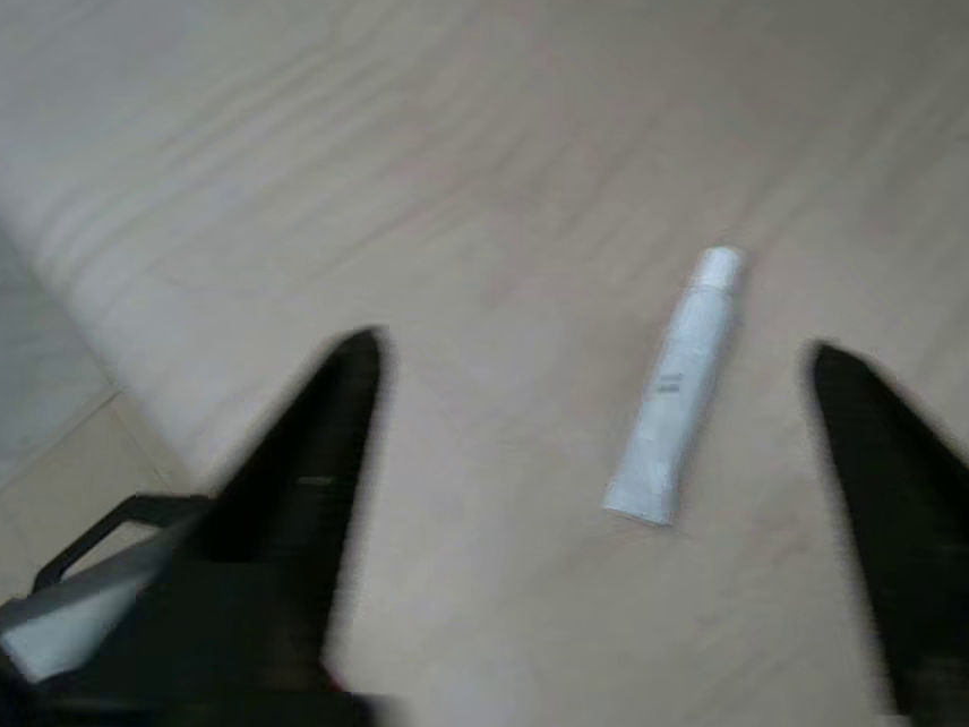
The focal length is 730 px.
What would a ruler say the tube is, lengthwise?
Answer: 74 mm
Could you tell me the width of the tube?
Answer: 16 mm
